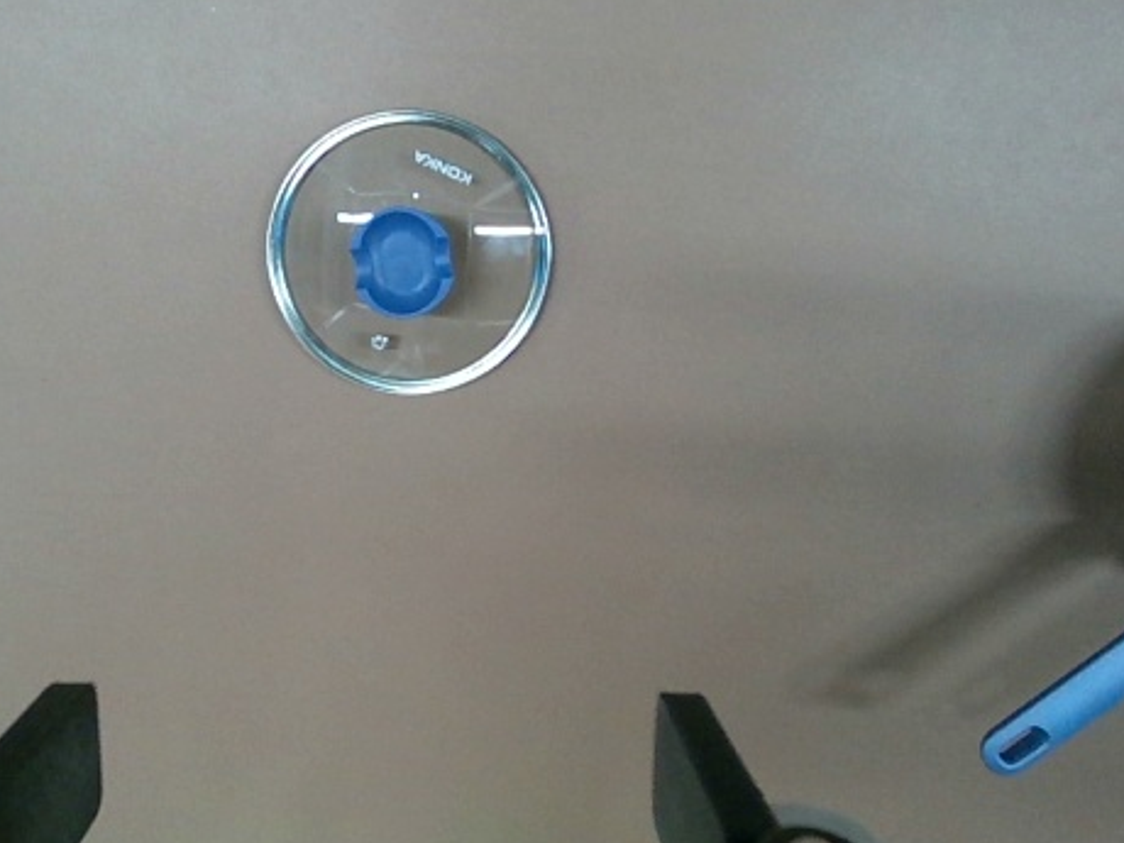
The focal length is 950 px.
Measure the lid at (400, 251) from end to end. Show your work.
Physical span ≈ 17.3 cm
Edges: (267, 251), (551, 251)
Apparent span = 551 - 267 = 284 px
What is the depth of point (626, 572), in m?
0.623
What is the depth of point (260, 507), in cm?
62.6
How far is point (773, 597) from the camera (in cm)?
62.2
